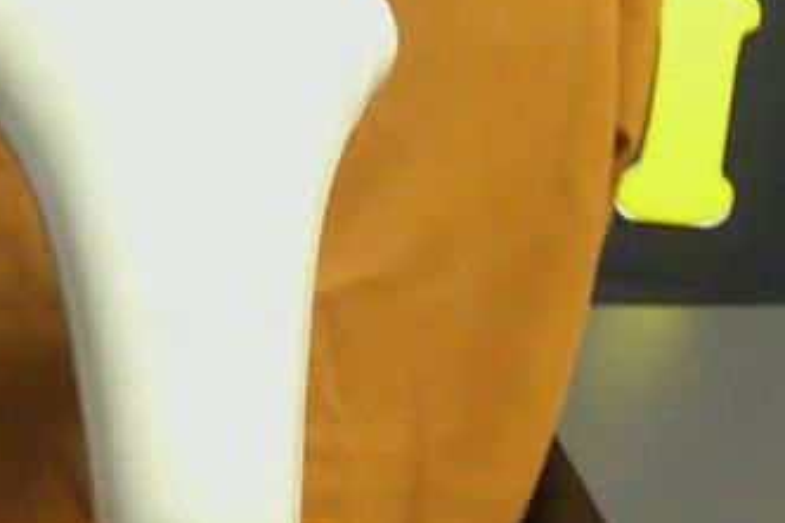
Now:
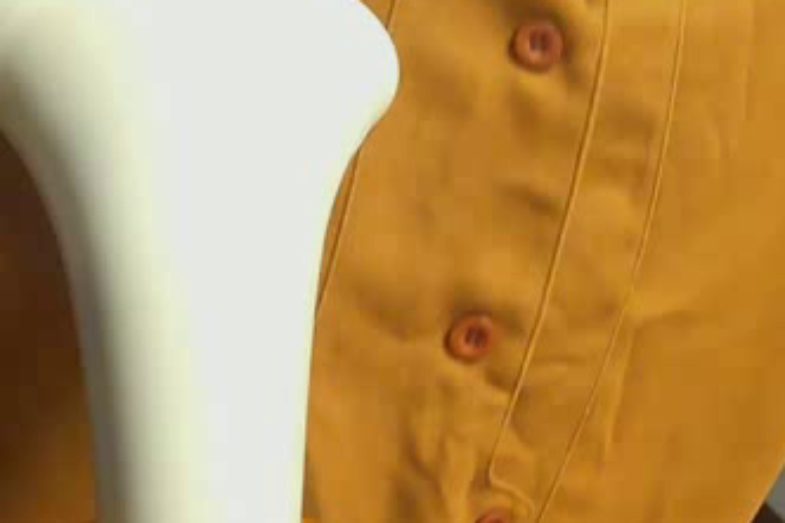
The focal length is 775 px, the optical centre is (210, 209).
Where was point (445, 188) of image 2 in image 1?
hidden
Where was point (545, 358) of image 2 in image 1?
hidden
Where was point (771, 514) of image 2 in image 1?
[560, 449]
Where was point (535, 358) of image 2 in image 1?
hidden
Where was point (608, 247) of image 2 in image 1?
hidden
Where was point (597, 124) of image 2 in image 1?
hidden
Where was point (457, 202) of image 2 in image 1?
hidden
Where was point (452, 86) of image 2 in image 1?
hidden
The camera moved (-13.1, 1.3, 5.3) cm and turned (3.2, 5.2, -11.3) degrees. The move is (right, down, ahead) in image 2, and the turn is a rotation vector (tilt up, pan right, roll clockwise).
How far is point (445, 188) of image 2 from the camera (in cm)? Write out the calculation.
In image 1: hidden, so can't triangulate
Depth ≈ 21.5 cm
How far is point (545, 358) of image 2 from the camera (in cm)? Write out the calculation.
In image 1: hidden, so can't triangulate
Depth ≈ 22.0 cm
